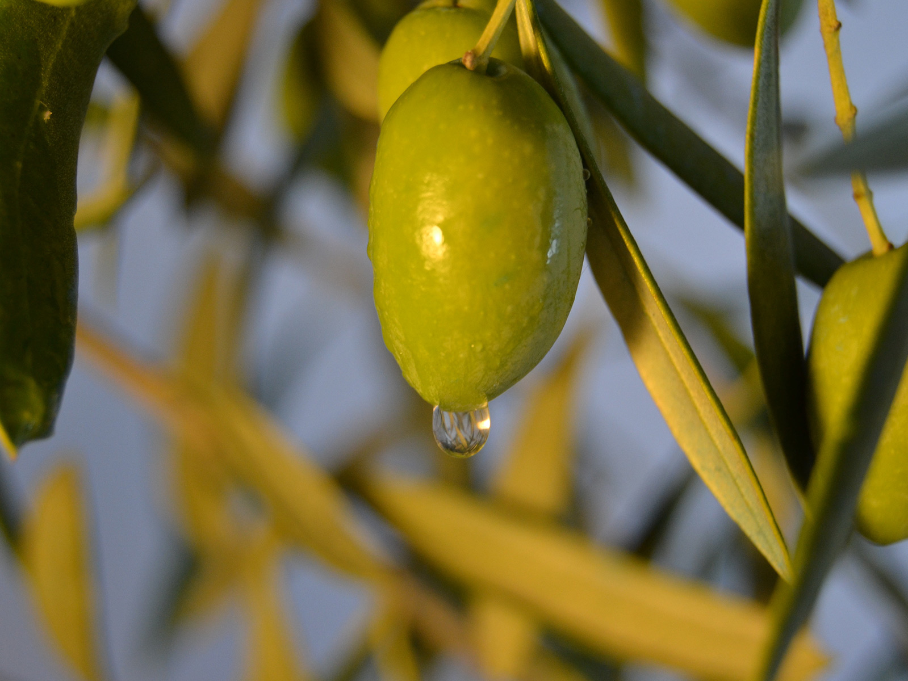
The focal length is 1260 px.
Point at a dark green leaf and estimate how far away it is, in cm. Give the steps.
Position in the image: (160, 82)
Edge pixels: (129, 16), (205, 154)
Span in pixels = sqrt((205 - 129)**2 + (154 - 16)**2) = 158 px
Real span ~ 1.3 cm
Distance = focal length * real span / span in pixels = 1260 * 1.3 / 158 = 10.4 cm
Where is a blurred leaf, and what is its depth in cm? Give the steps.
Position in the image: (250, 456)
Edge pixels: (81, 325), (386, 573)
Span in pixels = sqrt((386 - 81)**2 + (573 - 325)**2) = 393 px
Real span ~ 4.5 cm
Distance = focal length * real span / span in pixels = 1260 * 4.5 / 393 = 14.4 cm
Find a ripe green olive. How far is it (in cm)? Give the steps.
Position in the image: (475, 231)
Edge pixels: (464, 411), (494, 59)
Span in pixels = sqrt((494 - 464)**2 + (411 - 59)**2) = 353 px
Real span ~ 2.1 cm
Distance = focal length * real span / span in pixels = 1260 * 2.1 / 353 = 7.5 cm
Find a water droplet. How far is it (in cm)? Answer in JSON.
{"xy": [461, 431], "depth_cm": 8.9}
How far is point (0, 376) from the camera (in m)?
0.07
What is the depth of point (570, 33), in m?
0.08
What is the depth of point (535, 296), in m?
0.07
